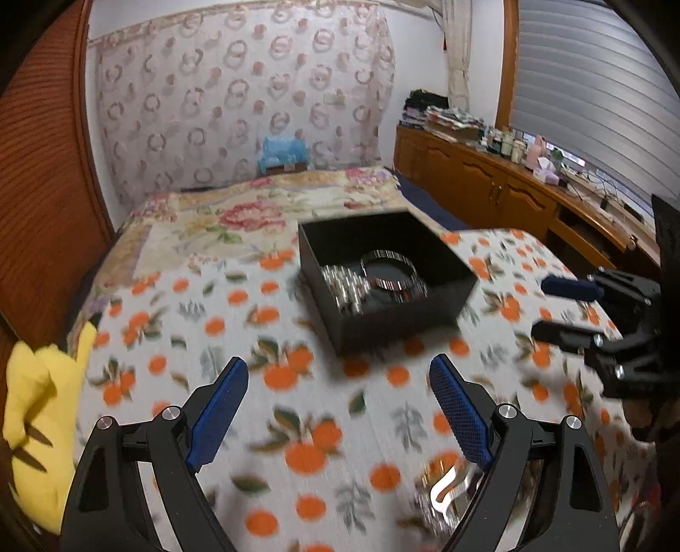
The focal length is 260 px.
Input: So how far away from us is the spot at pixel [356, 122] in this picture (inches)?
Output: 69.9 inches
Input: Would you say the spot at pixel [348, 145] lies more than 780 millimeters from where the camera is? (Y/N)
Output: Y
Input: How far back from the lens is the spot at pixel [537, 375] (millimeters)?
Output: 192 millimeters
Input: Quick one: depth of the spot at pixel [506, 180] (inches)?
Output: 45.5 inches
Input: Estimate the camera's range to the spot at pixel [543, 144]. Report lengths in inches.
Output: 39.7 inches
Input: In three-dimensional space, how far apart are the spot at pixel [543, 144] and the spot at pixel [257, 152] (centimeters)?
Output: 197.2 centimeters
